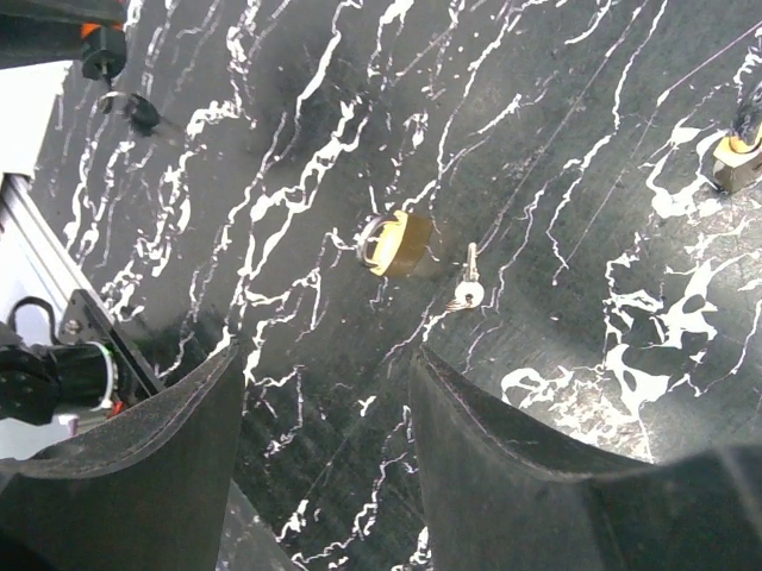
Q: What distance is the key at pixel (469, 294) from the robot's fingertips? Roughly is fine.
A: 15 cm
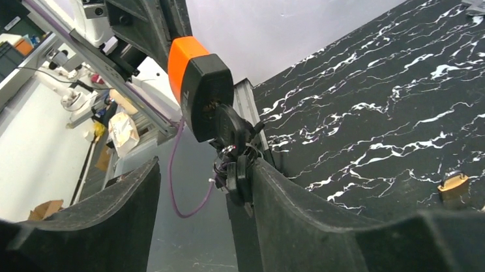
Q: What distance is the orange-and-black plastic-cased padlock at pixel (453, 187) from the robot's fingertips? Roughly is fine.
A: 40 cm
